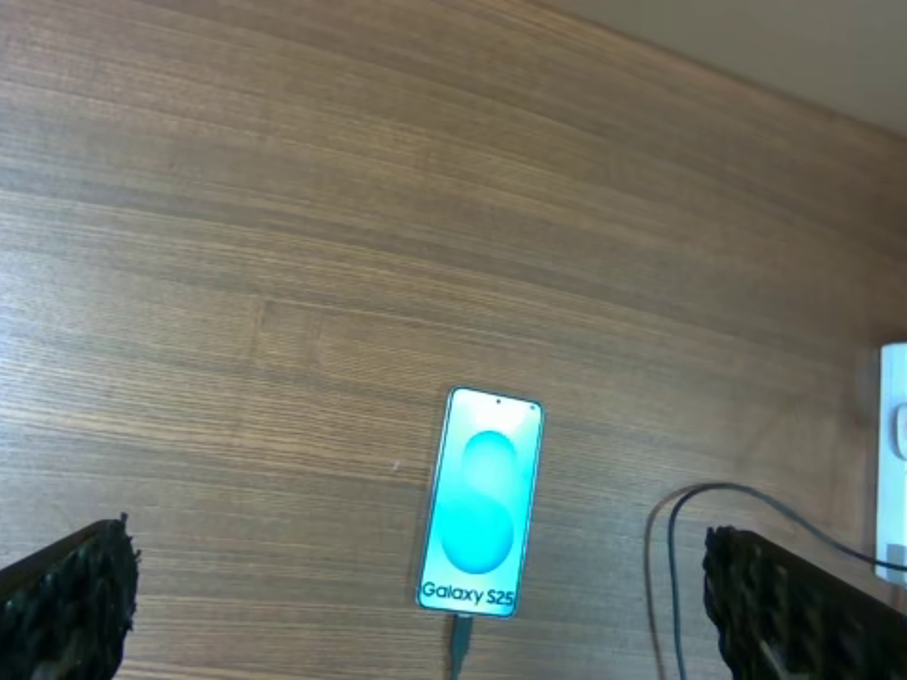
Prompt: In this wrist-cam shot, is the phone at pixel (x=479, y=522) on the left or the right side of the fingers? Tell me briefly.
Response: Relative to my fingers, the phone at pixel (x=479, y=522) is on my right.

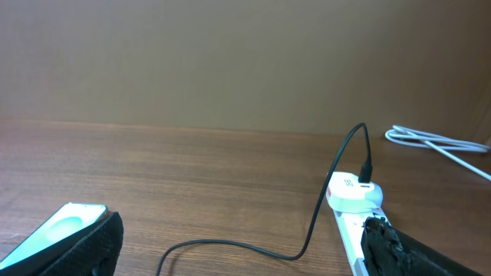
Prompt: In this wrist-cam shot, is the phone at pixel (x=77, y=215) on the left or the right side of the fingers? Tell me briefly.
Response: Relative to my fingers, the phone at pixel (x=77, y=215) is on my left.

